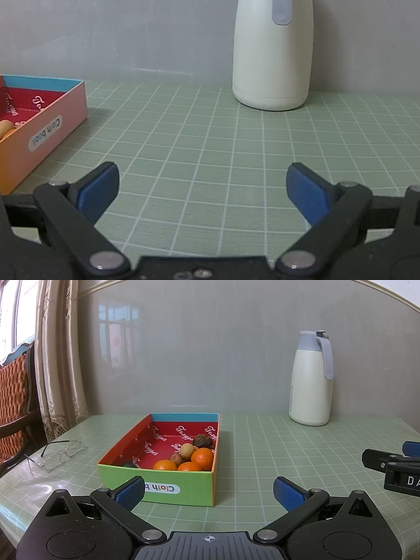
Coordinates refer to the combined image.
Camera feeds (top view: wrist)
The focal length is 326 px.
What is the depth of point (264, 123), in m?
0.476
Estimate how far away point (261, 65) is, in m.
0.496
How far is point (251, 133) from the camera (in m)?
0.442
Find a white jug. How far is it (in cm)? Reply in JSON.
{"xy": [273, 39], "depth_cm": 47.6}
